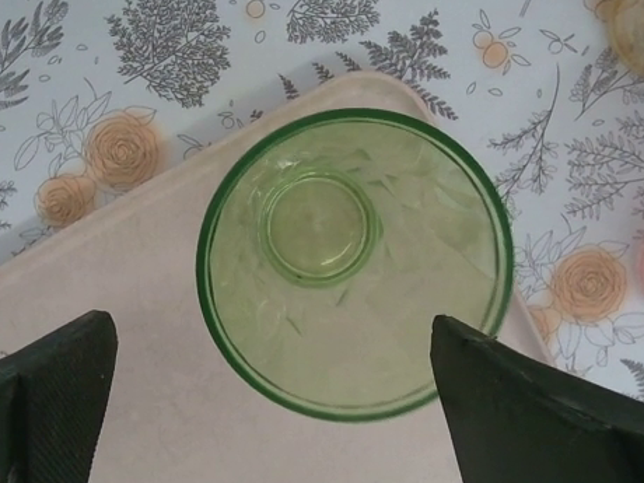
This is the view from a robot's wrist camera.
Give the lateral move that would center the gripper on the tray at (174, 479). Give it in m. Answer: Should be 0.052 m left.
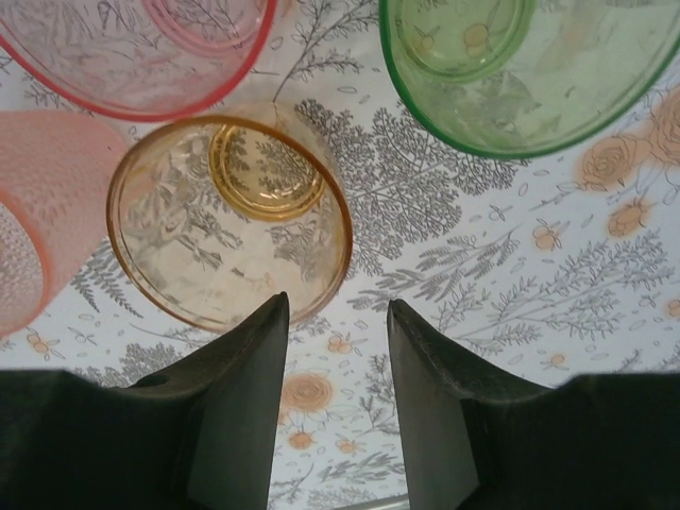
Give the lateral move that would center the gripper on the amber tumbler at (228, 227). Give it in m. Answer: Should be 0.064 m left.
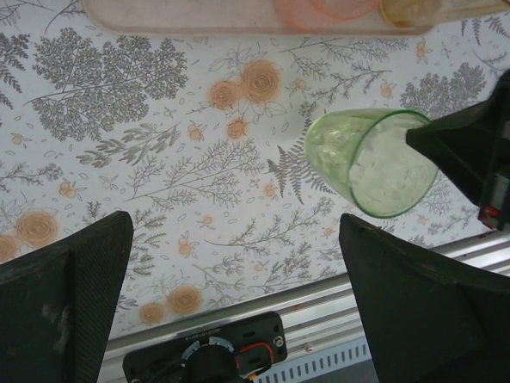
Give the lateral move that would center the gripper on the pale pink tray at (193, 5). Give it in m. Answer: Should be 0.043 m left.
